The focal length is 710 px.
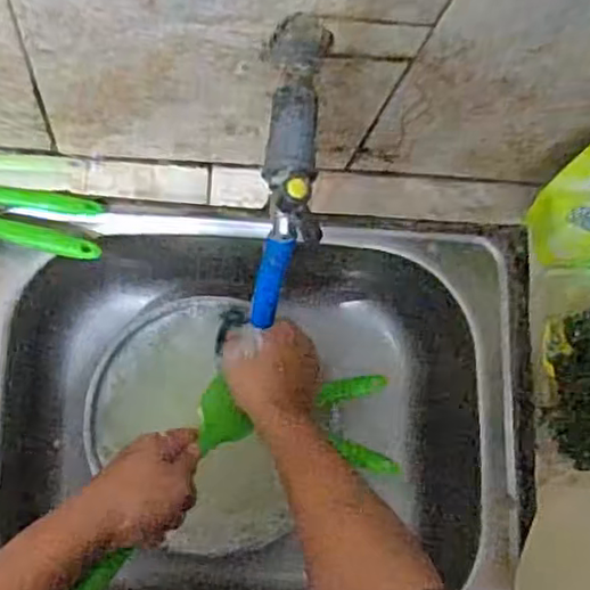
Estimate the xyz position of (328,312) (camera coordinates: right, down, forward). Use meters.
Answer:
(0.032, 0.022, 0.765)

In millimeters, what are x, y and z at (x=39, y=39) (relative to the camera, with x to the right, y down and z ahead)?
(-163, -159, 448)

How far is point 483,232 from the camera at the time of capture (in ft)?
2.223

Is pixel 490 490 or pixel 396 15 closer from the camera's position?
pixel 396 15

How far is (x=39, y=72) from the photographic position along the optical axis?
48.2 centimetres

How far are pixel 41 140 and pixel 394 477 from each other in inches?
17.56

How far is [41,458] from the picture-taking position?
0.662m

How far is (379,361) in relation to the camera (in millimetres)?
750

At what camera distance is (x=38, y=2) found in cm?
41.7

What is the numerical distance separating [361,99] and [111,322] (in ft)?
1.094

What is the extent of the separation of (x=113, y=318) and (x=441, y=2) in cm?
42.4

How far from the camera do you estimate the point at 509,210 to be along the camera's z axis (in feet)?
2.198

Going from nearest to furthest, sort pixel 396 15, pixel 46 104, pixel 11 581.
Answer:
pixel 11 581 < pixel 396 15 < pixel 46 104

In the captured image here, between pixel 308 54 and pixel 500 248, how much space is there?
294 mm

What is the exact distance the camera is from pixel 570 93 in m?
0.532

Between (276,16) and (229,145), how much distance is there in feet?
0.515

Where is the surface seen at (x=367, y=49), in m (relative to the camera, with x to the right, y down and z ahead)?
(0.042, -0.152, 0.476)

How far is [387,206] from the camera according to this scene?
0.664 metres

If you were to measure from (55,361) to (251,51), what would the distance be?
372 millimetres

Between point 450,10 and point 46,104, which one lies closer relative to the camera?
point 450,10

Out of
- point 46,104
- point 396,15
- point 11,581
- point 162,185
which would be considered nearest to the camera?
point 11,581

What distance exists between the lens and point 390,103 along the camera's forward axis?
1.781ft
